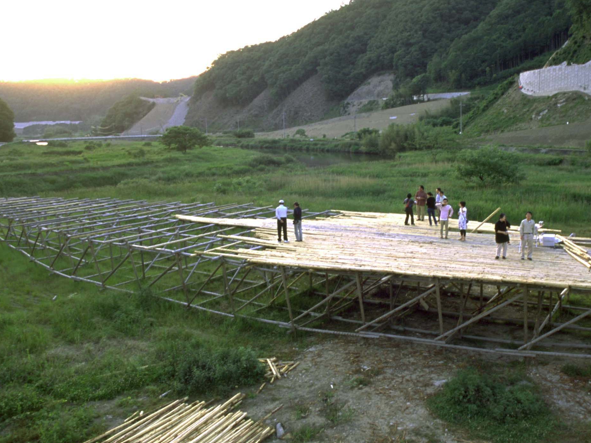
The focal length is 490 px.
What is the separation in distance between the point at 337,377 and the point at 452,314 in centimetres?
480

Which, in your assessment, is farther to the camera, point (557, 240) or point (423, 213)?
point (423, 213)

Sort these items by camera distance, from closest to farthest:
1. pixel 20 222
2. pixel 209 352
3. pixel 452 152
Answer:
pixel 209 352
pixel 20 222
pixel 452 152

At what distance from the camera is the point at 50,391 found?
12.0m

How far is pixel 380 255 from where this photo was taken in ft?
43.9

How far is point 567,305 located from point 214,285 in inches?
483

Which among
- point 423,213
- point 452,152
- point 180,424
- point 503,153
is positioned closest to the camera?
point 180,424

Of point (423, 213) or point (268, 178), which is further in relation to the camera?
point (268, 178)

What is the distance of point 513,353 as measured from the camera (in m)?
11.0

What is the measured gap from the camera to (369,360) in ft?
39.9

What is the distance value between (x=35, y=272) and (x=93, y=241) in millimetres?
4500

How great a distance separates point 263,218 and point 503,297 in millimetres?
10805

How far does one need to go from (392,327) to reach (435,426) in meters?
4.66

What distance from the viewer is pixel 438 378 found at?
432 inches

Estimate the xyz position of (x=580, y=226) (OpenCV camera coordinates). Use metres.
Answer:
(13.72, 0.25, 22.26)

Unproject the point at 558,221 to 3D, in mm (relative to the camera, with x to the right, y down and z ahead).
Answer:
(13146, 4, 23232)

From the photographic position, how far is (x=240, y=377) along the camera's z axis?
11.6 meters

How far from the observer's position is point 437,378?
11000 mm

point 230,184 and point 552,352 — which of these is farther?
point 230,184

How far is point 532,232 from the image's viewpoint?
12167 millimetres

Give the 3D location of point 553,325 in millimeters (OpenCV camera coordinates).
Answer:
(7459, 3019, 13362)

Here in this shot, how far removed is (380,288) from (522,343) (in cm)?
601

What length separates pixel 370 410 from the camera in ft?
32.9
